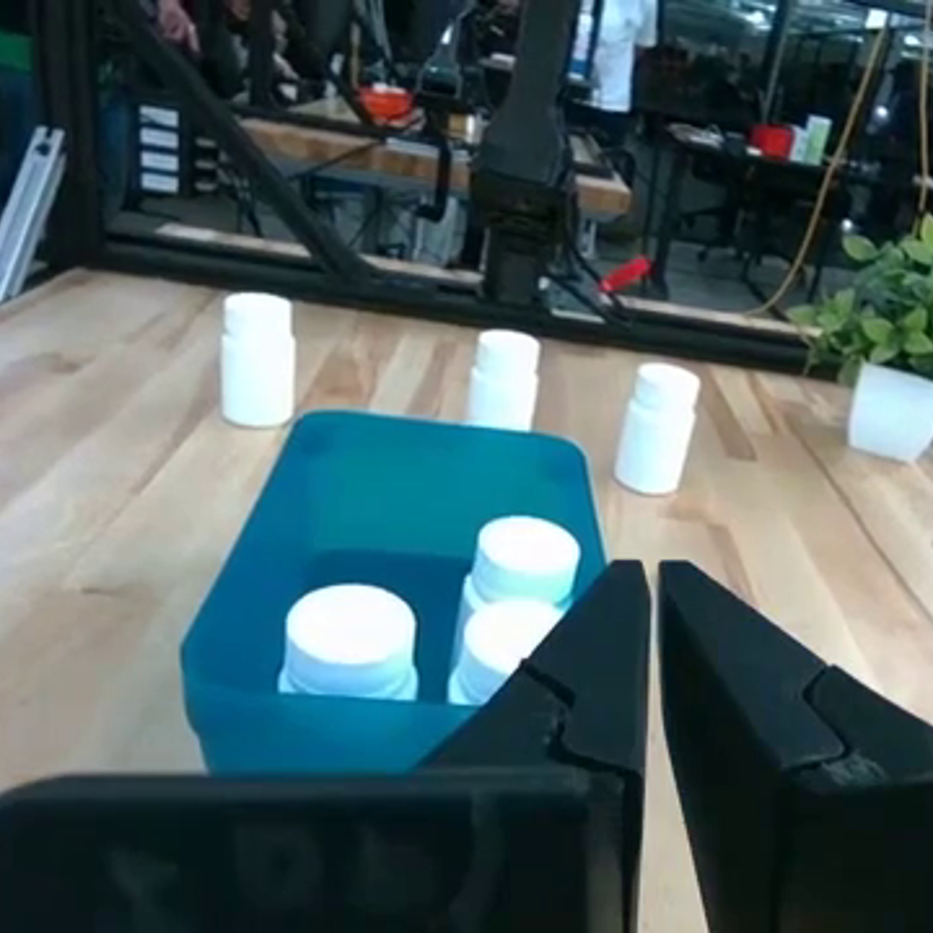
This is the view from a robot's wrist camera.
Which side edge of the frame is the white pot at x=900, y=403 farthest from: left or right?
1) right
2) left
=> 2
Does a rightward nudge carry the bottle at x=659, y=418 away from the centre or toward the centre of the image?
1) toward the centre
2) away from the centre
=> 2
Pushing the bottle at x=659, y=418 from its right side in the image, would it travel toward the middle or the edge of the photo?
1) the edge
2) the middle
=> 2
